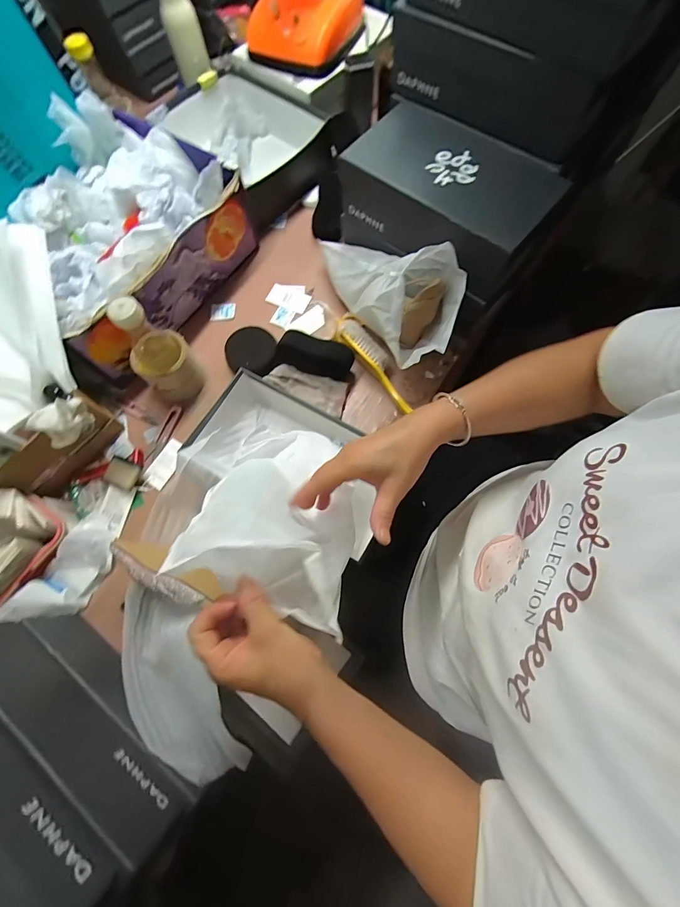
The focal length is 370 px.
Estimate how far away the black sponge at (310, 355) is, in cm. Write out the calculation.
Edges: (277, 345), (353, 365)
Actual span ≈ 13.3 cm
Span in pixels = √((353 - 277)² + (365 - 345)²) = 79 px
Depth = focal length · actual span / span in pixels = 370 · 13.3 / 79 = 62.3 cm
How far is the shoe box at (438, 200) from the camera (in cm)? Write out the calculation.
Edges: (342, 153), (526, 238)
Actual span ≈ 31.5 cm
Span in pixels = √((526 - 342)² + (238 - 153)²) = 203 px
Depth = focal length · actual span / span in pixels = 370 · 31.5 / 203 = 57.4 cm
